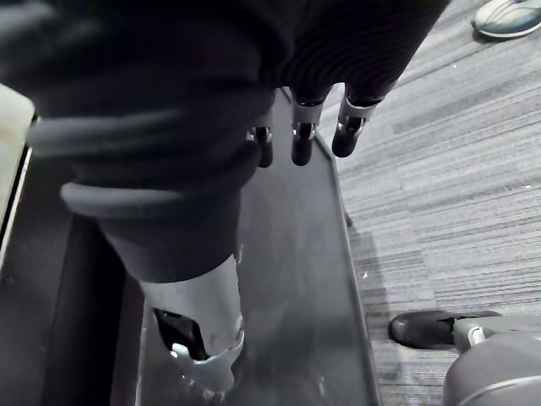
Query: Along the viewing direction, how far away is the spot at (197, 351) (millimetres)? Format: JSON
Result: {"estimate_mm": 74}
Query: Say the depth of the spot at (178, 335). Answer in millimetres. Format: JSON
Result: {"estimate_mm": 70}
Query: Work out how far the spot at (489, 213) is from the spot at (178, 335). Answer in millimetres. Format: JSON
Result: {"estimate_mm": 682}
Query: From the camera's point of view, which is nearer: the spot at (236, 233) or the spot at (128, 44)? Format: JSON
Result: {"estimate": "spot at (128, 44)"}
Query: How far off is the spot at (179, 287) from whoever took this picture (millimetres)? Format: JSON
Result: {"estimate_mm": 63}
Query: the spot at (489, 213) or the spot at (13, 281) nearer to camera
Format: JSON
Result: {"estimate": "spot at (13, 281)"}
